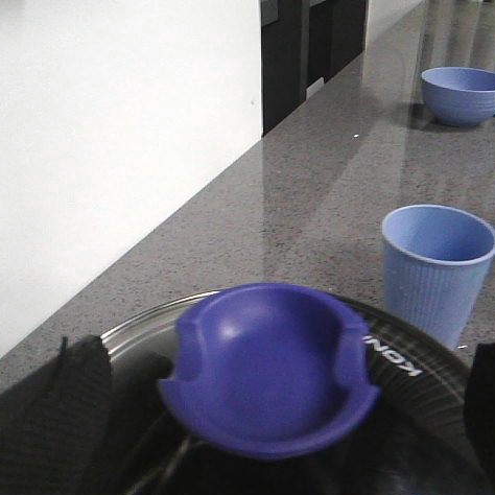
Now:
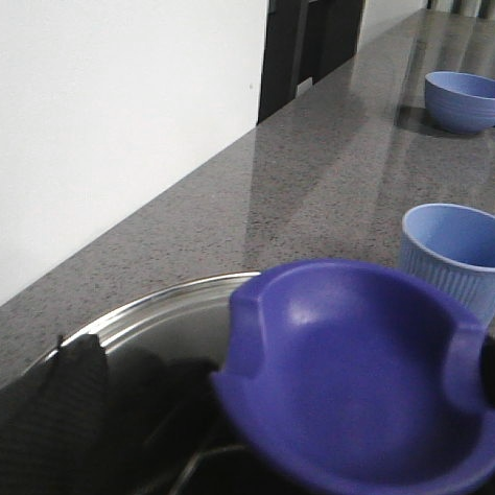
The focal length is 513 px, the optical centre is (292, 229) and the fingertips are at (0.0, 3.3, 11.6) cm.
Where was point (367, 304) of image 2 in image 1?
[282, 316]
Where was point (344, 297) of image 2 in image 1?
[266, 312]
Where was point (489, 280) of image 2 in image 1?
[460, 272]
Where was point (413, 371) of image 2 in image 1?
[312, 362]
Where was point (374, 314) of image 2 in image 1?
[287, 324]
